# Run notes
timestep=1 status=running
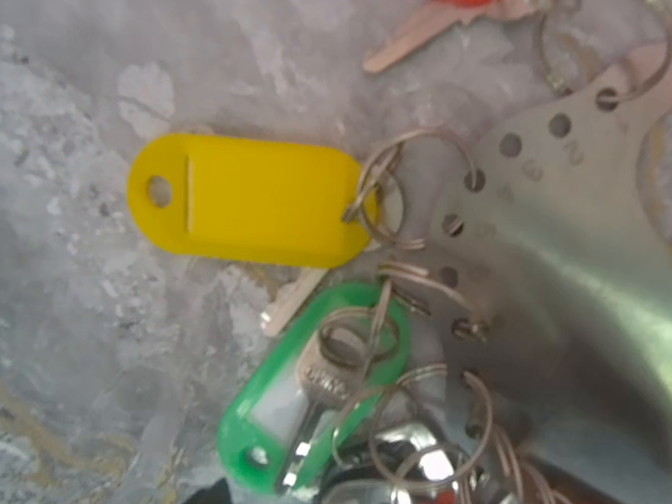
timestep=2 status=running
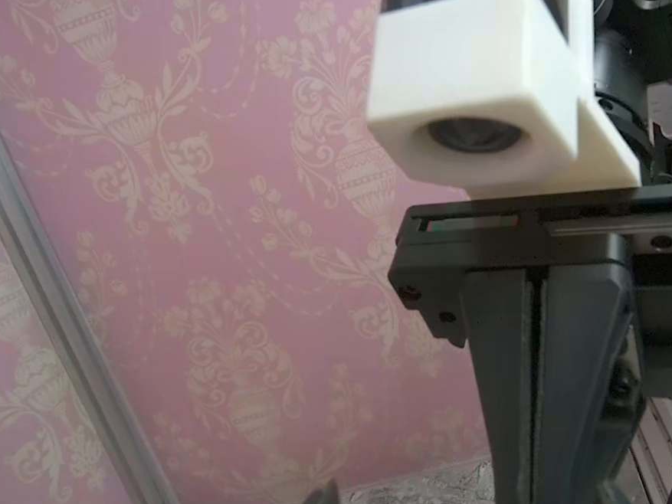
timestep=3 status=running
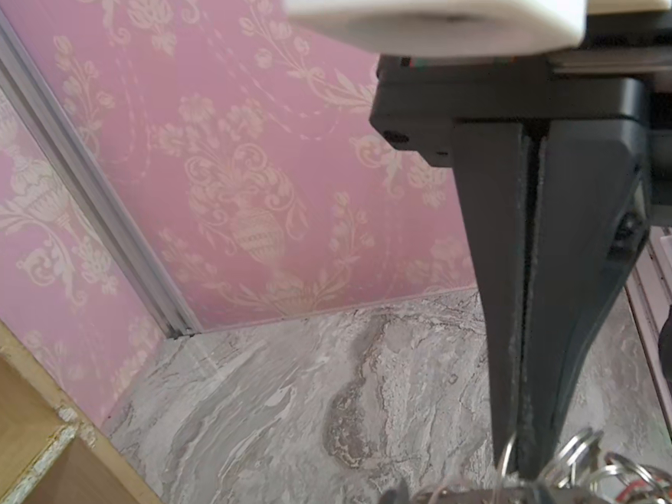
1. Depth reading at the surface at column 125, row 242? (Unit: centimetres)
88.1 centimeters
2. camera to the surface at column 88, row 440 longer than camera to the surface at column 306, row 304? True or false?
false
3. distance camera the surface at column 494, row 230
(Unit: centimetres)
11.8 centimeters
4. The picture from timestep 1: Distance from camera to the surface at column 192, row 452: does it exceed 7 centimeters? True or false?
true
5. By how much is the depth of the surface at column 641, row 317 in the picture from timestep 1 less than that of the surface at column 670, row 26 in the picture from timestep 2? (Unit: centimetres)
10.2 centimeters
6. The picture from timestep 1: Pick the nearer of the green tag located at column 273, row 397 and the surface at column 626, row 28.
the surface at column 626, row 28
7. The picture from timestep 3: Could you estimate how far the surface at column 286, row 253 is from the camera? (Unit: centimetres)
85.5 centimeters
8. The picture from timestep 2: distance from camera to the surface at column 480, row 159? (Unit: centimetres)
9.6 centimeters
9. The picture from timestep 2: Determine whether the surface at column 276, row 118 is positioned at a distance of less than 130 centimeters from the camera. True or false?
true
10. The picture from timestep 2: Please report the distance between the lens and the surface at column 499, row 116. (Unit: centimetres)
8.0 centimeters
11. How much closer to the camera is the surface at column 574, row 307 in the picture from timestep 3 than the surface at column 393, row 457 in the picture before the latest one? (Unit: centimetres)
70.4 centimeters
